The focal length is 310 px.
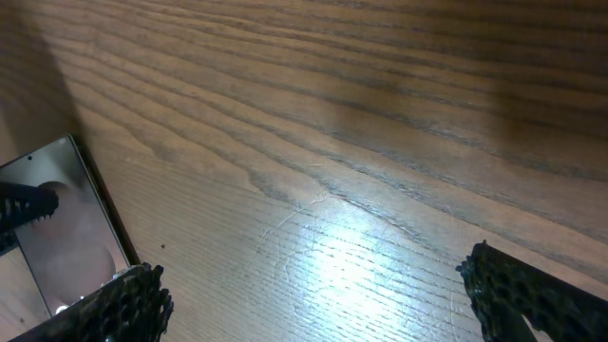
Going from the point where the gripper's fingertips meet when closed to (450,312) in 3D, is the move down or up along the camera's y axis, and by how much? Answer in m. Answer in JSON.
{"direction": "down", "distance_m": 0.035}

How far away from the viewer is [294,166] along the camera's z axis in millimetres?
172

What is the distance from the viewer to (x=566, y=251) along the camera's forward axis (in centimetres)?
12.6

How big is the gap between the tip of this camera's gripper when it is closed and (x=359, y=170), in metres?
0.08

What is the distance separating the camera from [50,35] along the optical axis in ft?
0.80

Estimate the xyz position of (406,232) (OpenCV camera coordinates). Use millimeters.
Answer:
(52, 31, 152)

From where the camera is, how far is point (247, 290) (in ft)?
0.66

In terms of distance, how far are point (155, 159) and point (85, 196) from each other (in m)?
0.08

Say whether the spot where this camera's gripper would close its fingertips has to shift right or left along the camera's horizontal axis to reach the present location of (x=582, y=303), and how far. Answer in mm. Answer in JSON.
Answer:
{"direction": "right", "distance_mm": 58}

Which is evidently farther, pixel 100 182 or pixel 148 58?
pixel 100 182

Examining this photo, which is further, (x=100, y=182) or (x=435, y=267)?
(x=100, y=182)

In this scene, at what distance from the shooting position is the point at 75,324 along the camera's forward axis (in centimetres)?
6.4

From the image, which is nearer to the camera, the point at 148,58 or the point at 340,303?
the point at 340,303

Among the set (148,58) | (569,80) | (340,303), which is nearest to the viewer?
(569,80)

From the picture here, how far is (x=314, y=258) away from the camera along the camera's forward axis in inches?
6.92

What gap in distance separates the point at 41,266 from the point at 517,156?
1.141 ft

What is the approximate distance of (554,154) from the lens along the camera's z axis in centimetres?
12.3

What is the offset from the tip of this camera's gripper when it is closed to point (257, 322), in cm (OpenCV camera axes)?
(-2.8, 6.5, 10.7)

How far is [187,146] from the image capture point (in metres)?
0.20

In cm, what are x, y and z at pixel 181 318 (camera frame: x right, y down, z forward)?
(-9.0, 11.3, 23.2)

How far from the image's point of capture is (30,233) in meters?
0.26

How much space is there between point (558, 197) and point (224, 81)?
0.17m

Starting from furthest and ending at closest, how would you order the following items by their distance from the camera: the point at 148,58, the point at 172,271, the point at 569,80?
1. the point at 172,271
2. the point at 148,58
3. the point at 569,80

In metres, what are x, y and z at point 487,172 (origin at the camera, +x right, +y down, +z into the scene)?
(0.081, 0.001, 0.133)

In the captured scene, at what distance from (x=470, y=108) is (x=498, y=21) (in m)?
0.04

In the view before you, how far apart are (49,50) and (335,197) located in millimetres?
261

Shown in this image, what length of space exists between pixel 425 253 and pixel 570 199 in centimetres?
6.2
